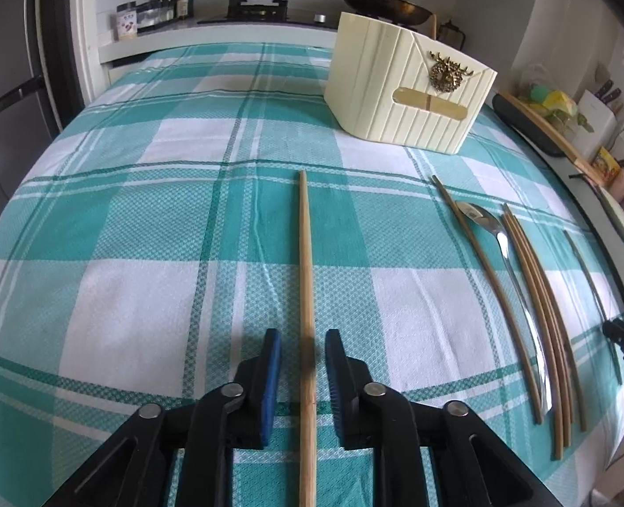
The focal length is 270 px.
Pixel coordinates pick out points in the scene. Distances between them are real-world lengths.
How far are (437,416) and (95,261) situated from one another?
0.190 m

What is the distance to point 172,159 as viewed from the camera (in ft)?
0.643

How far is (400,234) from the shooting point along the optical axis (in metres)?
0.186

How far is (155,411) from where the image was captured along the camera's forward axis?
60mm

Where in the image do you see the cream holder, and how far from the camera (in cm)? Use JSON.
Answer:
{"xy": [408, 99], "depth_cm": 22.3}

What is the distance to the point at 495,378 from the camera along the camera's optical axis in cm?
12.8

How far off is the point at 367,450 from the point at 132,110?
0.395 m

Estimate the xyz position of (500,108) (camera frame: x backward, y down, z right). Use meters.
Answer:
(-0.506, -0.382, 0.491)

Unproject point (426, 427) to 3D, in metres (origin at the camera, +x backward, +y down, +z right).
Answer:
(-0.064, 0.051, 0.035)

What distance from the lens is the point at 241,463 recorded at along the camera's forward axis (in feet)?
0.286

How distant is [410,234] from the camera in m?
0.187

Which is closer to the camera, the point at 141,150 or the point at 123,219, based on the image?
the point at 123,219

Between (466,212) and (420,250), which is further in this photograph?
(466,212)

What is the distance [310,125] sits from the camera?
25.9 centimetres

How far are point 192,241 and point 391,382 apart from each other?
0.136m

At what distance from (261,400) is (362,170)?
199 millimetres

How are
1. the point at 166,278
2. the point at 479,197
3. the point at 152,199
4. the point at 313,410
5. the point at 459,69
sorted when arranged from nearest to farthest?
the point at 313,410
the point at 166,278
the point at 152,199
the point at 459,69
the point at 479,197

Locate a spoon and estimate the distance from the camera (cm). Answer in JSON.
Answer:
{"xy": [503, 245], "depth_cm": 18.3}

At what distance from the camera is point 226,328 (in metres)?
0.125
